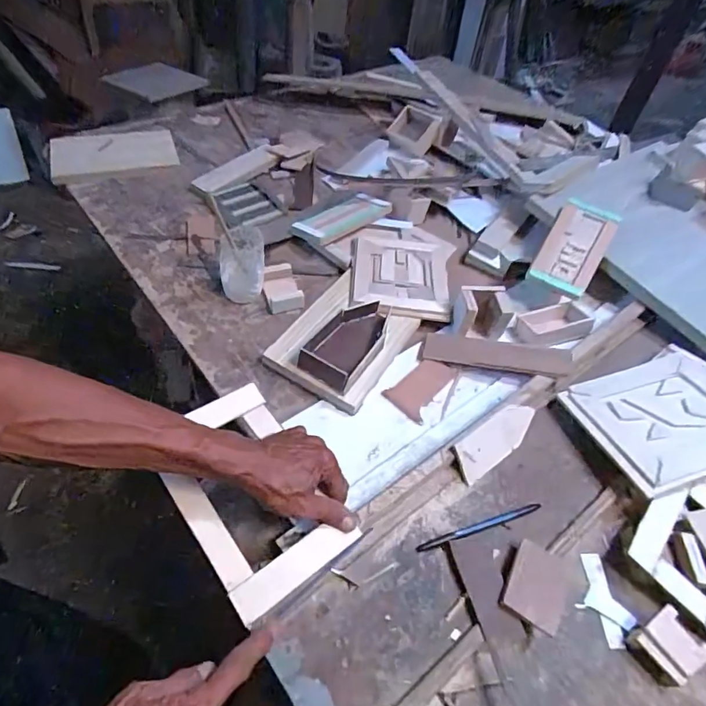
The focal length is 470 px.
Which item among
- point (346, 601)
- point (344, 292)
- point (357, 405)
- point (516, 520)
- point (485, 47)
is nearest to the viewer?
point (346, 601)

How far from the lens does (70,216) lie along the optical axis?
0.746 meters

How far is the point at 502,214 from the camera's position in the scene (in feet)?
2.721

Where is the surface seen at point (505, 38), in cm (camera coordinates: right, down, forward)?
(69.0, -145.0, 220.4)

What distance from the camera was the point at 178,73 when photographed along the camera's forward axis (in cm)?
157.9

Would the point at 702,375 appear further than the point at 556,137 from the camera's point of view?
No

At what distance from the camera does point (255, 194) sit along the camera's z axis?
843mm

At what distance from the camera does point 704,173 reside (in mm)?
824

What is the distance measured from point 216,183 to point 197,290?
0.916ft

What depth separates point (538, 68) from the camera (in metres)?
2.409

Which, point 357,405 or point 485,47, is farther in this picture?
point 485,47

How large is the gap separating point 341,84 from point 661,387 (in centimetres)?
97.0

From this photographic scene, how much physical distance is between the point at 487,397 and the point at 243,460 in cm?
35.0

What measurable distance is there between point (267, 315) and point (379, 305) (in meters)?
0.167

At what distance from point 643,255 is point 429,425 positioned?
0.448 metres

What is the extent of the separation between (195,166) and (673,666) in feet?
3.244

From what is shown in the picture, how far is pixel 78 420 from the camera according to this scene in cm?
32.4

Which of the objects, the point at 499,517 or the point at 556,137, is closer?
the point at 499,517

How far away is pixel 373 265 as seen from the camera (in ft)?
2.432

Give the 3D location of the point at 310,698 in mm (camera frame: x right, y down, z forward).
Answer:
(-38, 295, 399)

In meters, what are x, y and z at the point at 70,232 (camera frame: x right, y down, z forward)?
(-0.465, -0.198, 0.720)

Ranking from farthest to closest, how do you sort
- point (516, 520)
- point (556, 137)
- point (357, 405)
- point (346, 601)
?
point (556, 137) → point (357, 405) → point (516, 520) → point (346, 601)

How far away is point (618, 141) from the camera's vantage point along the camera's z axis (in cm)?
103.8
